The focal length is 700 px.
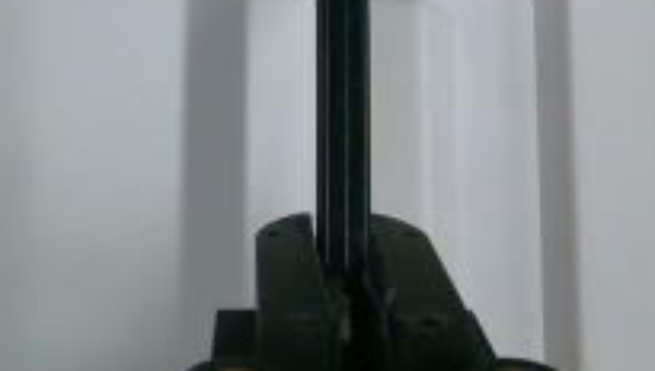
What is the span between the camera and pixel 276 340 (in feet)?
0.258

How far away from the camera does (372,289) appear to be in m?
0.092

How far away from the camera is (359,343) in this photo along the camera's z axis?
0.093 metres

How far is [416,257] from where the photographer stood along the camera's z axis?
0.314 ft

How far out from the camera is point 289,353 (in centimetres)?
7.9

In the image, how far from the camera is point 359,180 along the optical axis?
3.84 inches

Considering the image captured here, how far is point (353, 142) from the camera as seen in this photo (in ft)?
0.320

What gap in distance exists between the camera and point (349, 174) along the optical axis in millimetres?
97

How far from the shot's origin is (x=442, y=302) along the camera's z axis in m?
0.085
